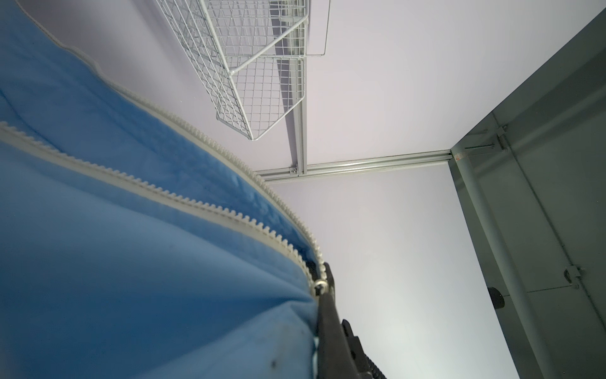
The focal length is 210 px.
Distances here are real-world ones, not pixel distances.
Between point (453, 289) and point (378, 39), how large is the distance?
703 millimetres

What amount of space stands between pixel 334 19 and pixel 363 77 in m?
0.132

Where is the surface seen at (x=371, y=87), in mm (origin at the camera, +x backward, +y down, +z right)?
(-461, -201, 140)

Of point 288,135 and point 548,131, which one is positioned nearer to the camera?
point 288,135

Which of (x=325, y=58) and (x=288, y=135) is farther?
(x=288, y=135)

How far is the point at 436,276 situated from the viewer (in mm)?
679

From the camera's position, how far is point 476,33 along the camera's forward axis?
14.99 inches

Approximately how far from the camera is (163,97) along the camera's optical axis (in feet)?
1.400

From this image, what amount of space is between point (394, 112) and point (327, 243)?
417mm

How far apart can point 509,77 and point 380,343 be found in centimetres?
72.5

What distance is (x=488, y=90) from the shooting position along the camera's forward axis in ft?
1.713

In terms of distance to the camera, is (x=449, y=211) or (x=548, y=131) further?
(x=548, y=131)

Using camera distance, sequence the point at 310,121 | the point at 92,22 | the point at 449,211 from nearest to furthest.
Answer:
the point at 92,22
the point at 310,121
the point at 449,211

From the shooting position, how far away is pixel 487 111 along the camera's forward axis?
0.602m

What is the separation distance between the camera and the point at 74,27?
0.993 feet

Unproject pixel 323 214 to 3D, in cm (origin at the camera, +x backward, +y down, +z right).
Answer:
(-72.8, 8.9, 5.9)

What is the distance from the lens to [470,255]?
69.9 cm

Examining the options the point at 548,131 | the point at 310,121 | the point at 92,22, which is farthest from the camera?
the point at 548,131

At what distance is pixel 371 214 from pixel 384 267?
16.5 centimetres

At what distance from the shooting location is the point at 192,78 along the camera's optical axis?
400 millimetres

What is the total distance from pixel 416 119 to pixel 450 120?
116 mm

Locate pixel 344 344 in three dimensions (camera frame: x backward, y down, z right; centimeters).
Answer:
(-6.7, 4.6, 1.2)

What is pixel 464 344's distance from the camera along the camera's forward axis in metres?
0.626
